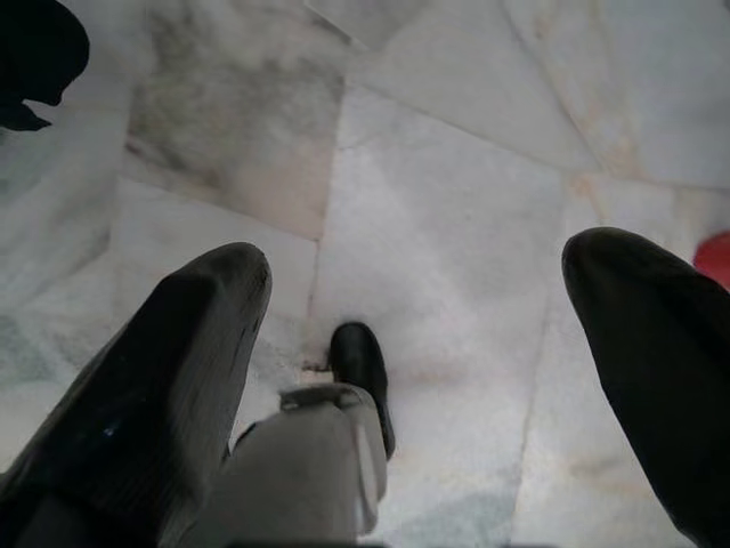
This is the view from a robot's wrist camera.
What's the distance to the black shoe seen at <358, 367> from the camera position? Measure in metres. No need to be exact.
0.60 m
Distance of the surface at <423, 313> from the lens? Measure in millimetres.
646 mm
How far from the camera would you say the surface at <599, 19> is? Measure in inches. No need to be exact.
26 in
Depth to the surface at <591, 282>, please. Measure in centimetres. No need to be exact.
9 cm
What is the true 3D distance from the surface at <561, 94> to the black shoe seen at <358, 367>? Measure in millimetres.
471 mm
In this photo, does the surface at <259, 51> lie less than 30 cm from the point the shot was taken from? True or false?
false
